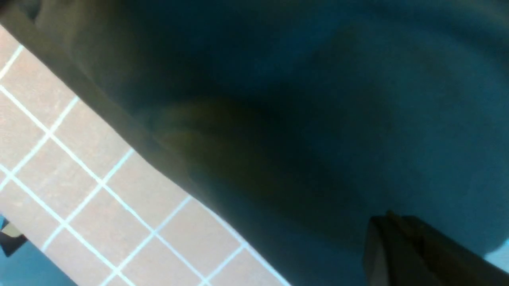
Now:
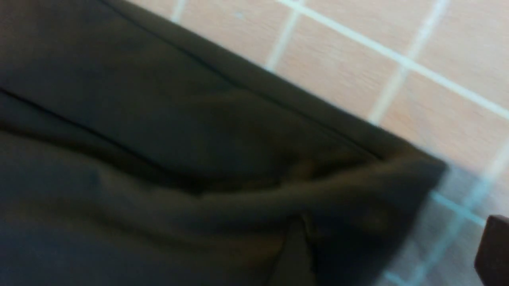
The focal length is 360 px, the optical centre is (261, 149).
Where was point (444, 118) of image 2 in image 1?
out of view
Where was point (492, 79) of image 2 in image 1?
out of view
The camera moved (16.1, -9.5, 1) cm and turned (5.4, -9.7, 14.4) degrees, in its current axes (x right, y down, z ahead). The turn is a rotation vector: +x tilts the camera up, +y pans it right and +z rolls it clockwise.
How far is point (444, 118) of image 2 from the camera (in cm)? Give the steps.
Same point in image 1: out of view, so can't triangulate
Depth by eye: about 14.1 cm
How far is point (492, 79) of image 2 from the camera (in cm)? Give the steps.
Same point in image 1: out of view, so can't triangulate
Depth by eye: about 13.5 cm
